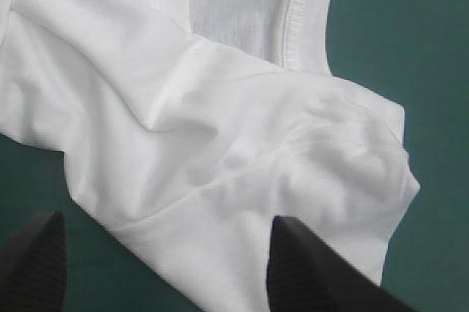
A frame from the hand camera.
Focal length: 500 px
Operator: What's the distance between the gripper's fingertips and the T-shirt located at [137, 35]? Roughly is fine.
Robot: 8 inches.
